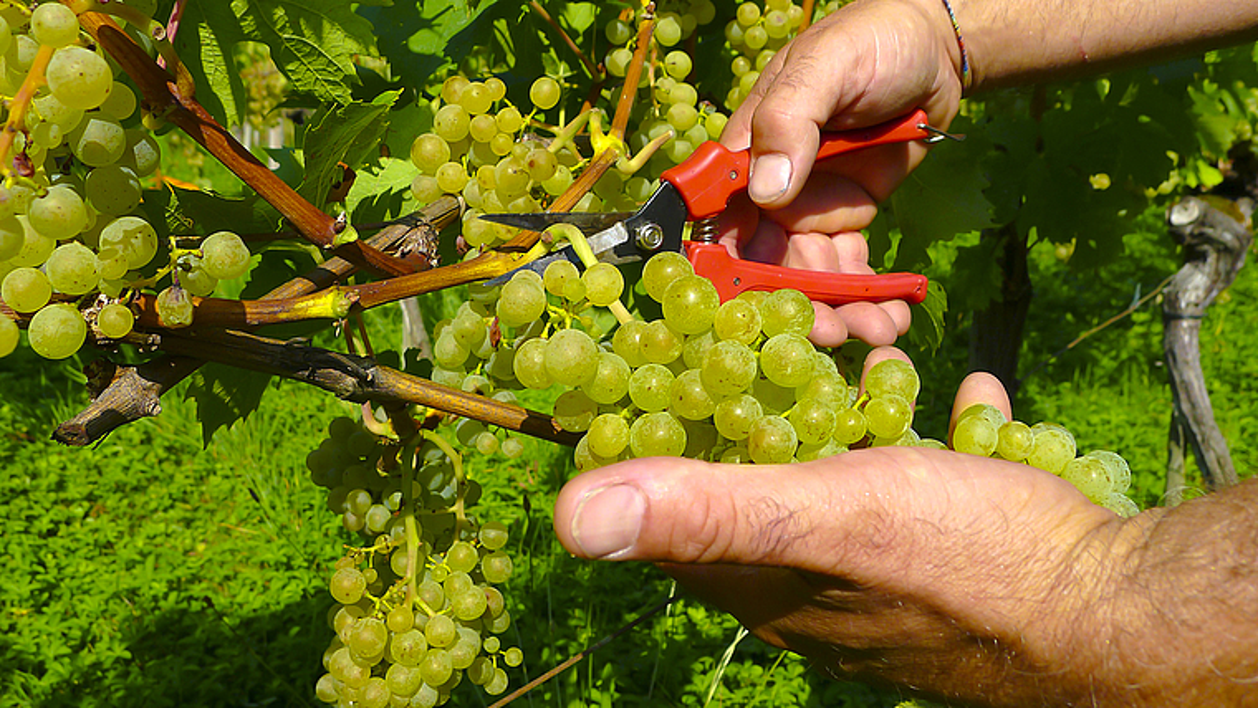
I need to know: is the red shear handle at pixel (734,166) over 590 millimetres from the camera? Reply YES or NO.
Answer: NO
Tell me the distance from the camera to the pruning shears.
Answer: The camera is 448 millimetres from the pruning shears.
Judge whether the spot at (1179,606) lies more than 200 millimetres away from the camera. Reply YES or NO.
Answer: YES
